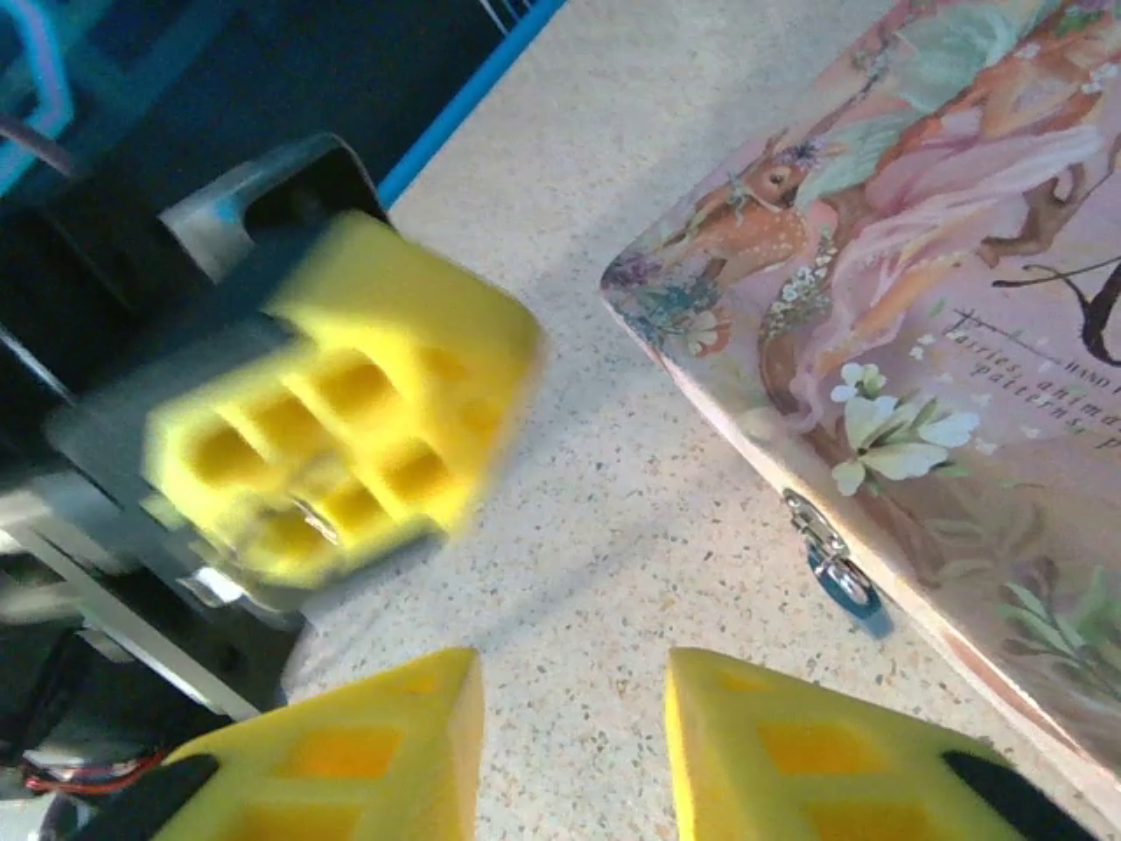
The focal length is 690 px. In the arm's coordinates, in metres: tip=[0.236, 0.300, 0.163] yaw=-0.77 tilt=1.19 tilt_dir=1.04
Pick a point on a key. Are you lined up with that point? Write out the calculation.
Key: at (312, 517)
Going straight down, the gripper lands at: (748, 772)
Error right in the picture: about -0.043 m
Error up in the picture: about 0.031 m
Picture right, in the arm's axes = (cos(yaw), sin(yaw)) = (cos(-0.77), sin(-0.77)) = (0.718, -0.696)
Picture up, in the arm's axes = (-sin(yaw), cos(yaw)) = (0.696, 0.718)
Move = error right * picture right + error up * picture up = -0.043 * (0.718, -0.696) + 0.031 * (0.696, 0.718) = (-0.009, 0.052) m
New position = tip + move = (0.236, 0.300) + (-0.009, 0.052) = (0.227, 0.352) m
Length of the move = sqrt((-0.009)^2 + 0.052^2) = 0.053 m
Lined up (within 0.02 m)? 0.053 >= 0.02, so no
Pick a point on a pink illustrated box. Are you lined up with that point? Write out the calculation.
Pink illustrated box: at (946, 298)
Going straight down, the gripper lands at: (748, 772)
Error right in the picture: about 0.070 m
Error up in the picture: about 0.099 m
Picture right, in the arm's axes = (cos(yaw), sin(yaw)) = (cos(-0.77), sin(-0.77)) = (0.718, -0.696)
Picture up, in the arm's axes = (-sin(yaw), cos(yaw)) = (0.696, 0.718)
Move = error right * picture right + error up * picture up = 0.070 * (0.718, -0.696) + 0.099 * (0.696, 0.718) = (0.119, 0.022) m
New position = tip + move = (0.236, 0.300) + (0.119, 0.022) = (0.355, 0.322) m
Length of the move = sqrt(0.119^2 + 0.022^2) = 0.121 m
Lined up (within 0.02 m)? 0.121 >= 0.02, so no
